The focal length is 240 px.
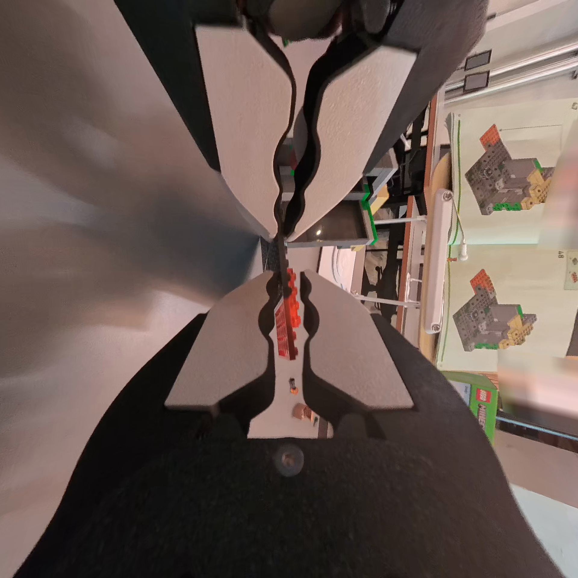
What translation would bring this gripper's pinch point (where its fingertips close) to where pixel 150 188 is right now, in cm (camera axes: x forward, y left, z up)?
(2.5, 9.6, 6.1)

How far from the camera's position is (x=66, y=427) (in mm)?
140

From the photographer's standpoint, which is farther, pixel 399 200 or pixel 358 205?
pixel 399 200

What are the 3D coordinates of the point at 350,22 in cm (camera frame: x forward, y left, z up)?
(7.5, -1.9, 8.3)

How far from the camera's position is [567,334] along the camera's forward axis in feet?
1.14

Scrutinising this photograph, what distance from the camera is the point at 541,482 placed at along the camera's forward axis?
3433 mm

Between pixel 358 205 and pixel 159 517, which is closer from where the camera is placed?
pixel 159 517

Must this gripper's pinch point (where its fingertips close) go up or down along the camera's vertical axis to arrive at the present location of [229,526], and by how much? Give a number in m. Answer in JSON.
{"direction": "down", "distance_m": 0.049}

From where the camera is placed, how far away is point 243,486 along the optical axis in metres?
0.05

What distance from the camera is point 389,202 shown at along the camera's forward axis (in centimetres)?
195.0

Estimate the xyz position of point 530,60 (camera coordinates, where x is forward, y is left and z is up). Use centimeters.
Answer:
(347.4, -346.1, 327.1)

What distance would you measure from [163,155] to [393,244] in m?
1.74

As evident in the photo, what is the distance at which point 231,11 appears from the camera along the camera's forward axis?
6.0cm

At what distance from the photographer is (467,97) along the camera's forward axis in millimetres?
3985

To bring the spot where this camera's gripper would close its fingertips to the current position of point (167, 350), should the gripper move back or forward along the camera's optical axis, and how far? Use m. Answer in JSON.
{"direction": "back", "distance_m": 0.065}

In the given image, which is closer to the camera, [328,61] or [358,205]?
[328,61]

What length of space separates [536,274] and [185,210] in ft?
1.49

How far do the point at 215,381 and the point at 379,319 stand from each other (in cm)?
6.2

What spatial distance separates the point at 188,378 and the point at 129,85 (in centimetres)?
19.0

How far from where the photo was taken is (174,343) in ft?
0.27

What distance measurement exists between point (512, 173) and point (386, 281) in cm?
152.0

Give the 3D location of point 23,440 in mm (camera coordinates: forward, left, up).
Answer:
(125, 137, -78)

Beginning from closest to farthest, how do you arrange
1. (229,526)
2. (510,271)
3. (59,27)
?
(229,526), (59,27), (510,271)

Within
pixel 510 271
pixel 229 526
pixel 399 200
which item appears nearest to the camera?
pixel 229 526

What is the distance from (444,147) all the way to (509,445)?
505.2 cm

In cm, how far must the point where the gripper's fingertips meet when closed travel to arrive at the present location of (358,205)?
7.7

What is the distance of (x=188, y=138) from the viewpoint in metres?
0.19
